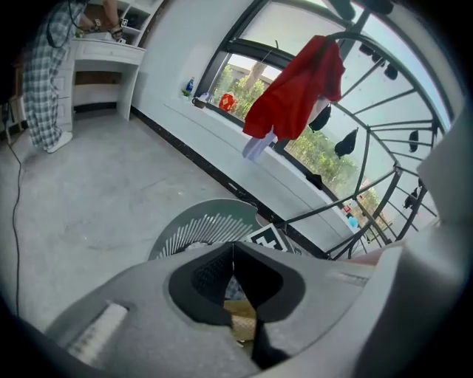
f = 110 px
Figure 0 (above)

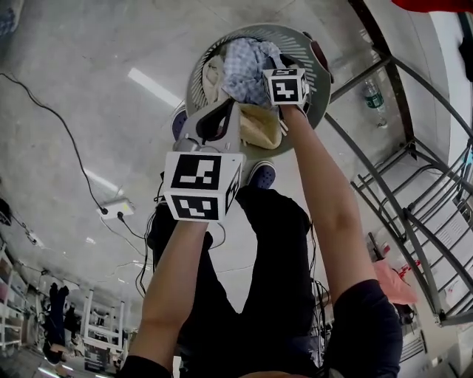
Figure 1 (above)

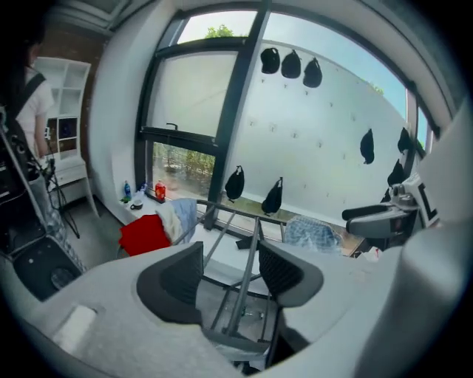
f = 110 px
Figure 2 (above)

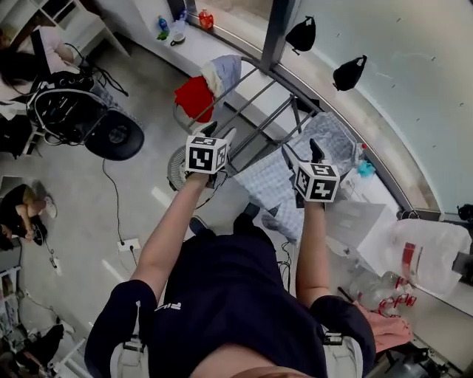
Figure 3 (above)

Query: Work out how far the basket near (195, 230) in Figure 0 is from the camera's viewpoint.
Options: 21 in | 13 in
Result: 13 in
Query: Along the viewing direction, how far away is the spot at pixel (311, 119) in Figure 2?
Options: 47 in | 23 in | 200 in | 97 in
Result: 23 in
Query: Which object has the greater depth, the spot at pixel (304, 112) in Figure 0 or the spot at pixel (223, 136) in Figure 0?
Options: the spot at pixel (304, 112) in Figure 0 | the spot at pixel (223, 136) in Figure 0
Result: the spot at pixel (223, 136) in Figure 0
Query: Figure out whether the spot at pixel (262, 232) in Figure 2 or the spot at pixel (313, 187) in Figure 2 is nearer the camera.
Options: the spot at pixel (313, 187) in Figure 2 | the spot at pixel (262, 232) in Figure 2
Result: the spot at pixel (262, 232) in Figure 2
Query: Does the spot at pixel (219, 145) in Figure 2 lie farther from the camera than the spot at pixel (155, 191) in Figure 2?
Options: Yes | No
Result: No
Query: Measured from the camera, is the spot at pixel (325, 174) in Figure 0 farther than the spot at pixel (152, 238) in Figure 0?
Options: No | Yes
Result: Yes
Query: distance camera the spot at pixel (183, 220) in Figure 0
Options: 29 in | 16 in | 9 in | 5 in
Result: 9 in
